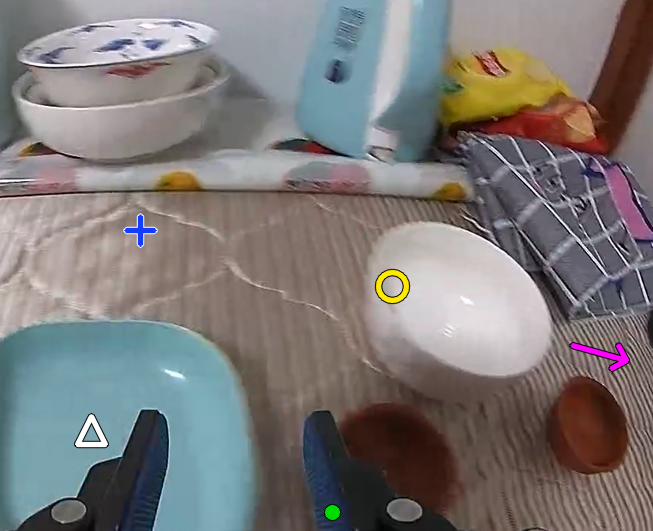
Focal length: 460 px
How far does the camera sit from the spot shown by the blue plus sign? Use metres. 0.330
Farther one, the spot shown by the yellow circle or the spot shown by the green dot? spot shown by the yellow circle
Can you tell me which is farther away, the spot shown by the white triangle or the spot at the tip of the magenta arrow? spot at the tip of the magenta arrow
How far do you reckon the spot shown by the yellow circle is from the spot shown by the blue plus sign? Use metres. 0.190
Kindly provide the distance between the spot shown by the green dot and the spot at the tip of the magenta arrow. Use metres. 0.395
